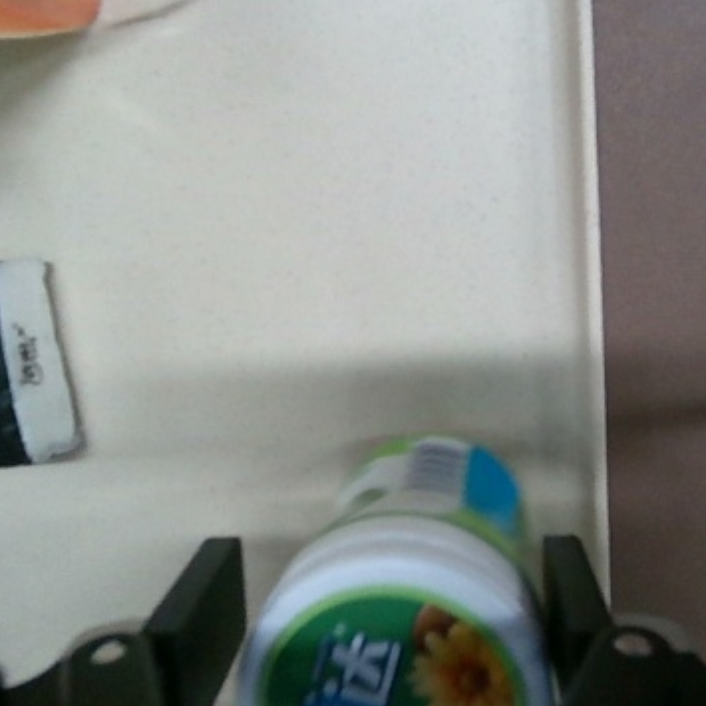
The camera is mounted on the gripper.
Input: How far do the arm's fingertips sit from the tray @ (303, 187)? I need it in cm.
Output: about 10.4 cm
